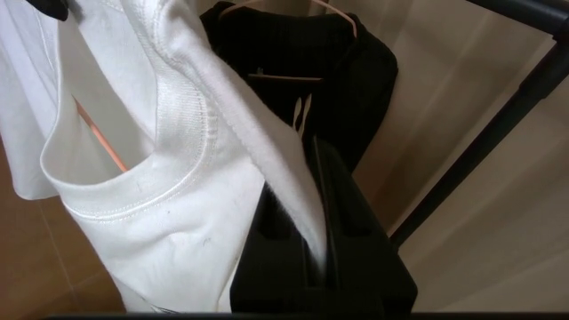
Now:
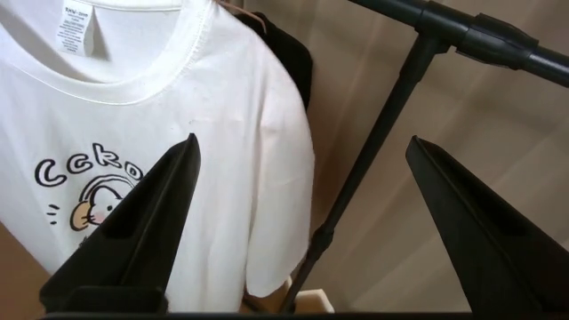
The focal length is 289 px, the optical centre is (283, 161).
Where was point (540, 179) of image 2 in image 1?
out of view
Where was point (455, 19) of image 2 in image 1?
out of view
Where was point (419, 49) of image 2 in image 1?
[552, 61]
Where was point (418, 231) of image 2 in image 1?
[493, 265]
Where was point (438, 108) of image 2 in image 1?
[542, 130]
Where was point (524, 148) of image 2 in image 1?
out of view
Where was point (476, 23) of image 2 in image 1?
out of view
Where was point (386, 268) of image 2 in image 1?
[446, 299]
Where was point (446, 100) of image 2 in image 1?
[555, 123]
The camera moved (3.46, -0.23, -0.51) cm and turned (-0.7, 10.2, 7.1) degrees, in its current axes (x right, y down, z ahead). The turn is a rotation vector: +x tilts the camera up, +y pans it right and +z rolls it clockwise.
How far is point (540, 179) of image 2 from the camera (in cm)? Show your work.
Same point in image 1: out of view, so can't triangulate
Depth by eye ~ 48.5 cm
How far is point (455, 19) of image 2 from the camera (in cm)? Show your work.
Same point in image 1: out of view, so can't triangulate
Depth by eye ~ 24.0 cm
